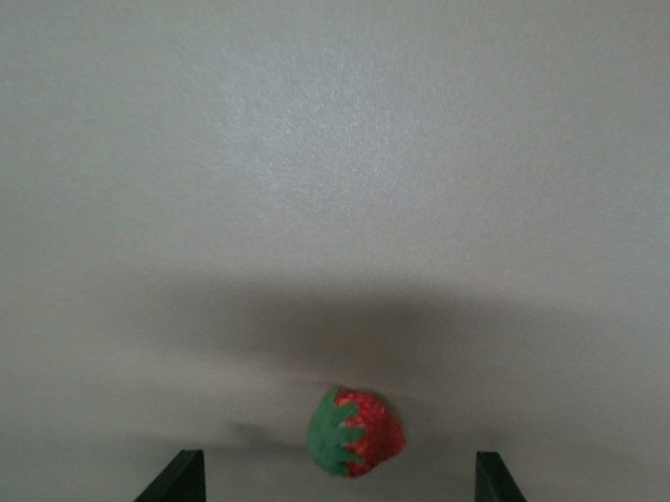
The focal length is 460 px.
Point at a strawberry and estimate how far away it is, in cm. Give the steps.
Position in the image: (355, 432)
Edge pixels: (310, 455), (389, 407)
Span in pixels = sqrt((389 - 310)^2 + (455 - 407)^2) = 92 px
Actual span ≈ 3.4 cm
Depth = focal length * actual span / span in pixels = 460 * 3.4 / 92 = 17.0 cm
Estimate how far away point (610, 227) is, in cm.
17.5
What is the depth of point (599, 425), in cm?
18.6
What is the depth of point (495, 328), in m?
0.179
